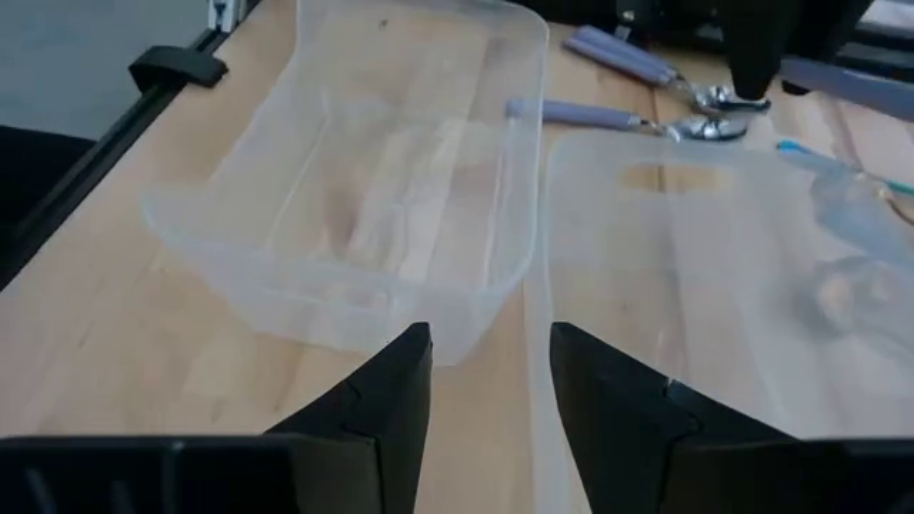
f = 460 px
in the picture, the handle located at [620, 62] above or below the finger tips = above
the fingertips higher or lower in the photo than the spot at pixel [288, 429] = higher
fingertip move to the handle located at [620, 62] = right by 12.8 cm / up by 7.6 cm / forward by 32.7 cm
